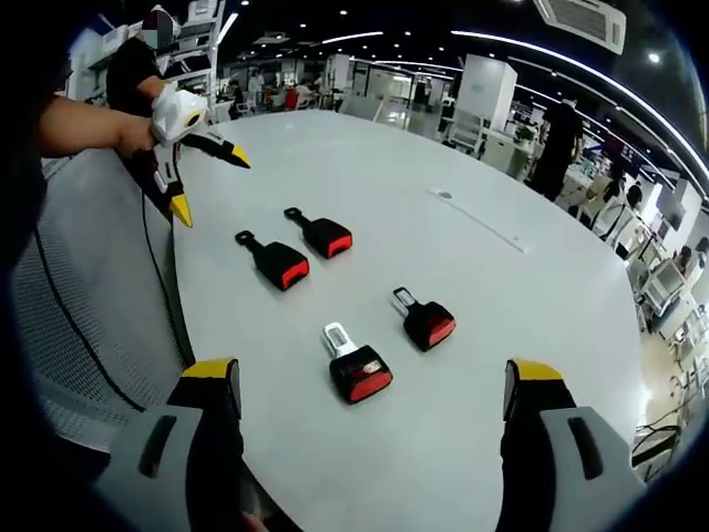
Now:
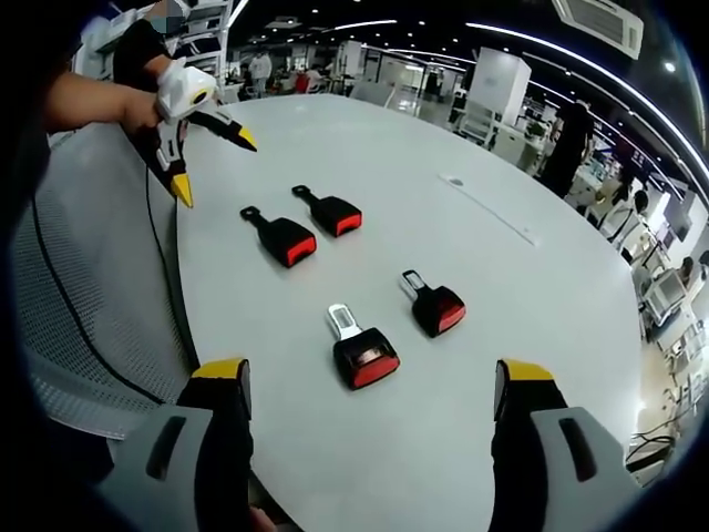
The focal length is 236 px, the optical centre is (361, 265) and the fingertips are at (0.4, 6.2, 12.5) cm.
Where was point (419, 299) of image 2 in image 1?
[410, 315]
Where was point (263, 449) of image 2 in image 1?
[266, 462]
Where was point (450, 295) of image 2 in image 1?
[440, 310]
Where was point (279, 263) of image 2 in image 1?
[275, 286]
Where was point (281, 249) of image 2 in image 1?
[276, 273]
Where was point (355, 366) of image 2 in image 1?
[351, 381]
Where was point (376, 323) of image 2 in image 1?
[368, 340]
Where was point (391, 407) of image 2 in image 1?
[387, 420]
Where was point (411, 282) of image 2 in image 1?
[402, 299]
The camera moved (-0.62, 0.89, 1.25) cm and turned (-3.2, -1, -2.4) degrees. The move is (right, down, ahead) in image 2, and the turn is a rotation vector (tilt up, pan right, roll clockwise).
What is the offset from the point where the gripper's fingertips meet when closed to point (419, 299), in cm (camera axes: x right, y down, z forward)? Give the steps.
Same point in image 1: (410, 315)
Lens distortion: small
Corrected for the turn = (410, 315) rotated by (3.2, 1, 2.4) degrees = (412, 304)
Disparity in x = 412 - 419 = -7 px, too small to triangulate
Depth by eye ≈ 27.5 cm
Right of the camera ≈ 6.9 cm
Down from the camera ≈ 4.2 cm
Offset = (right, down, depth) - fingertips = (6.9, 4.2, 27.5) - (0.4, 6.2, 12.5) = (6.5, -2.0, 15.0) cm
Would closing now pinch that exact spot? no
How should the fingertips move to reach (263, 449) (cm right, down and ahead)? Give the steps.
Same point in image 1: (266, 462)
Lens distortion: too large to triangulate
Depth by eye ≈ 14.9 cm
Right of the camera ≈ -8.9 cm
Down from the camera ≈ 16.6 cm
Offset = (right, down, depth) - fingertips = (-8.9, 16.6, 14.9) - (0.4, 6.2, 12.5) = (-9.3, 10.4, 2.4) cm
Would closing now pinch that exact spot? no
